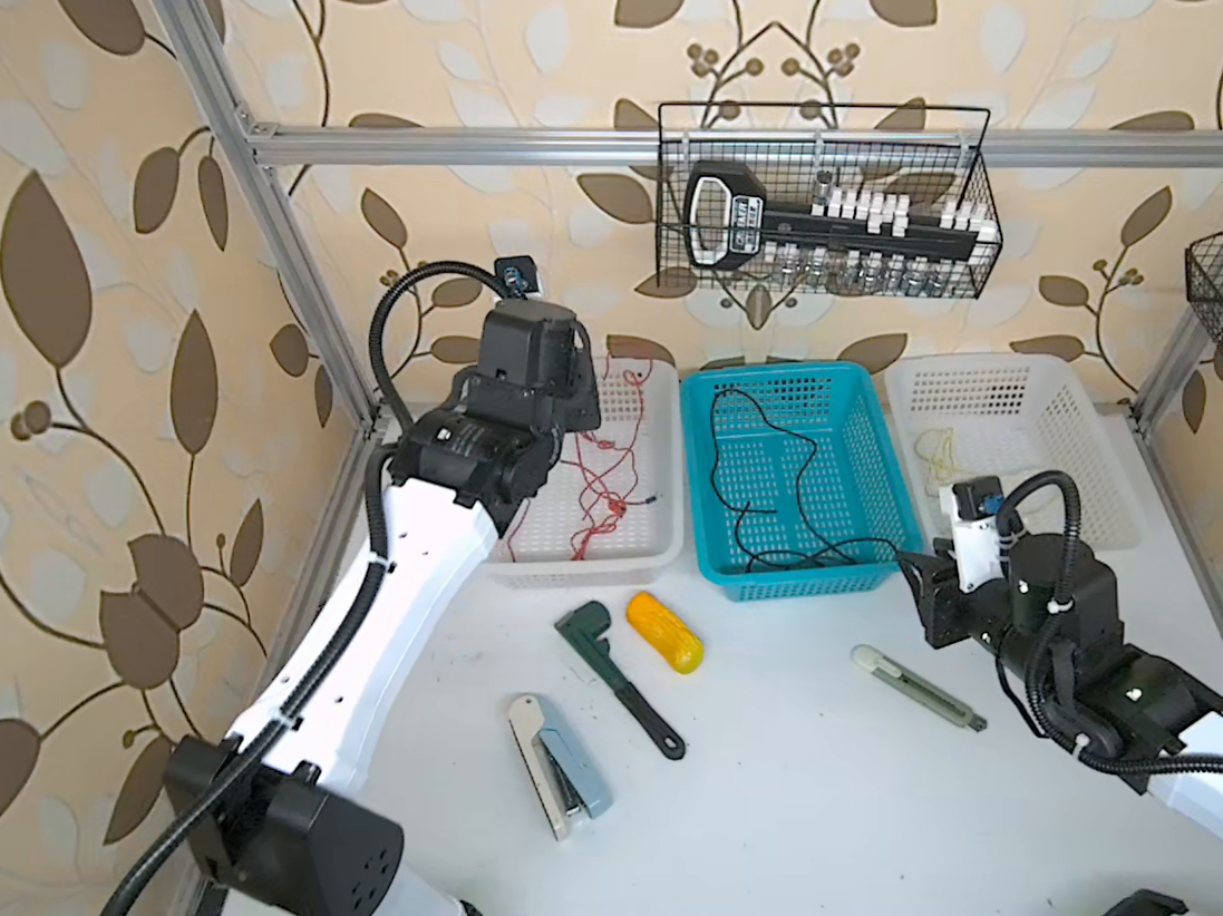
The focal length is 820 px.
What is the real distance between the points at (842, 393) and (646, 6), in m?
0.532
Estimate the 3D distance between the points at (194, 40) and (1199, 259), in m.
1.059
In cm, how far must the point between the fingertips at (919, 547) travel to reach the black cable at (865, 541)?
28.4
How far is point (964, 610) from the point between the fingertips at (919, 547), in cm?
11.5
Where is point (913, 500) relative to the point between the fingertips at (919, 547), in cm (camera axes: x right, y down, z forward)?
4.9, -4.2, 21.5
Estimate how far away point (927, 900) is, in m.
0.811
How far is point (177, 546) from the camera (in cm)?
85.7
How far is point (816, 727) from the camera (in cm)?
91.7
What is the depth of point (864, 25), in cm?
84.5
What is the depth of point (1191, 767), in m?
0.507
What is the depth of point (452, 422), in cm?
53.3
